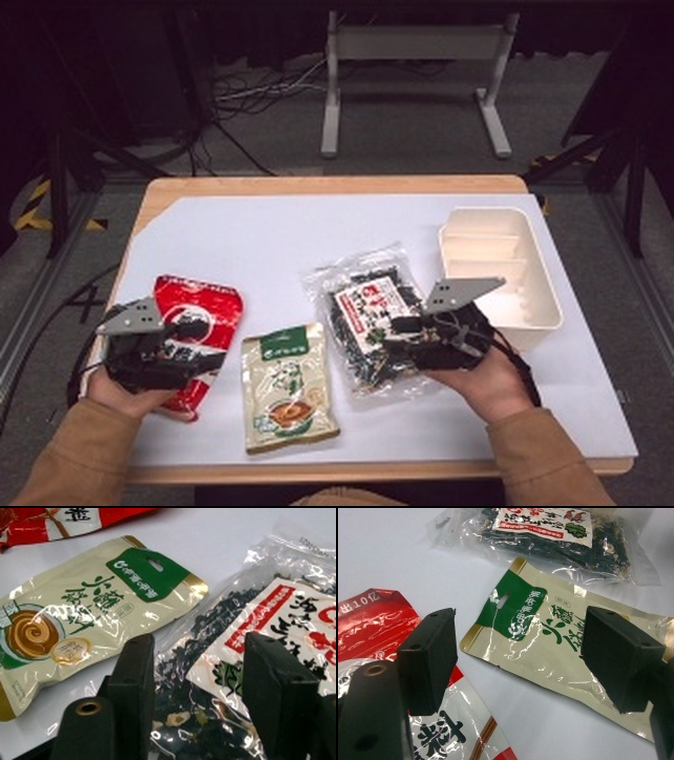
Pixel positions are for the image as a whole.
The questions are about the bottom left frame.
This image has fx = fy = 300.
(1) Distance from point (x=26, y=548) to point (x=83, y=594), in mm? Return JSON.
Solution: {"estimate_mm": 114}
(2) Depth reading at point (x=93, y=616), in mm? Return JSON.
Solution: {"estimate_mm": 242}
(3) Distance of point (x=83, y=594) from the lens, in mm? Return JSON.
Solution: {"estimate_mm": 255}
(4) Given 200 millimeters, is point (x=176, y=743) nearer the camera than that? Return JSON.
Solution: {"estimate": true}
